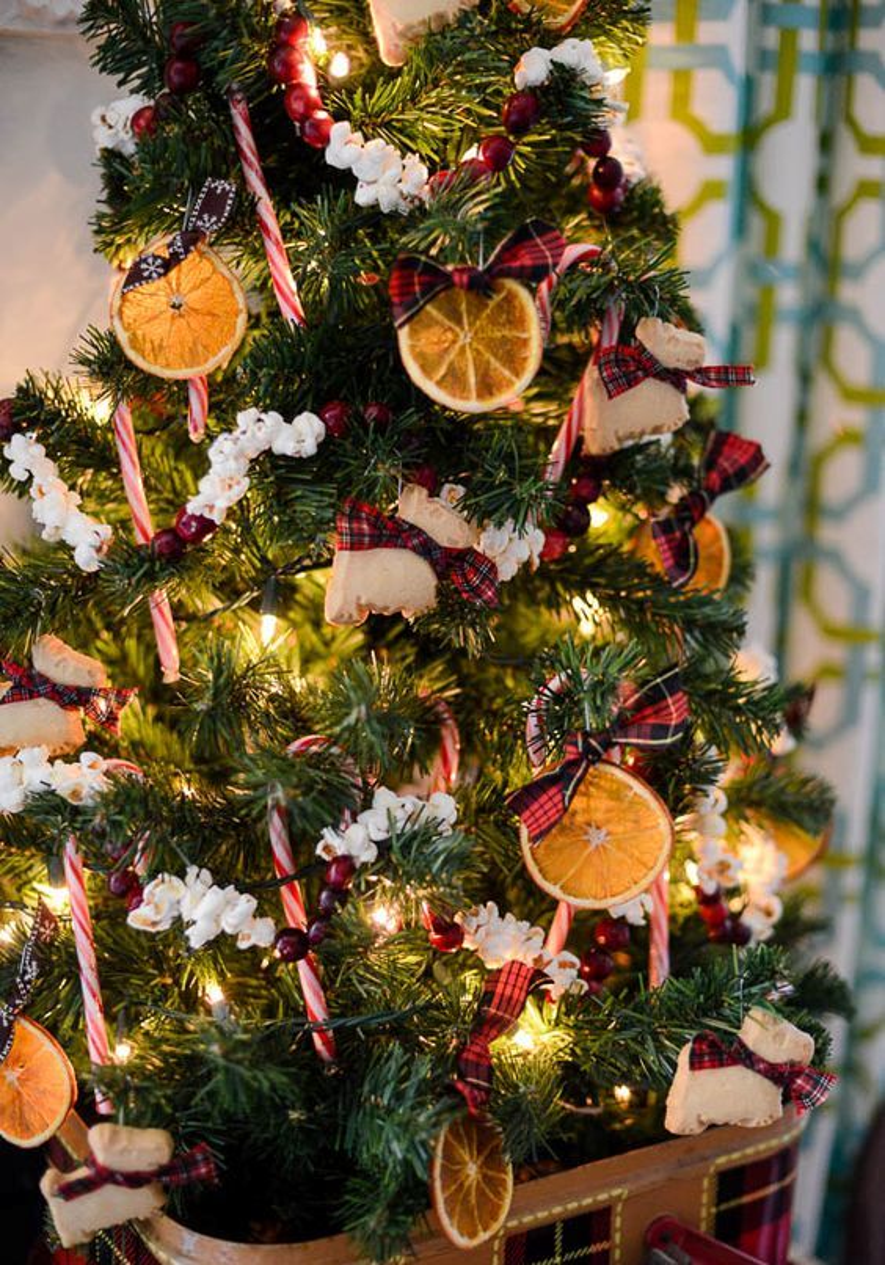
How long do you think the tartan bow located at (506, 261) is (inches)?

About 3.1 inches

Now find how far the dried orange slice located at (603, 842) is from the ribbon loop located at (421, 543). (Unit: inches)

About 6.3 inches

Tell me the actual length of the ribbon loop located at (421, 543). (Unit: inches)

About 3.0 inches

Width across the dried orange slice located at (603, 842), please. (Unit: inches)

About 2.6 inches

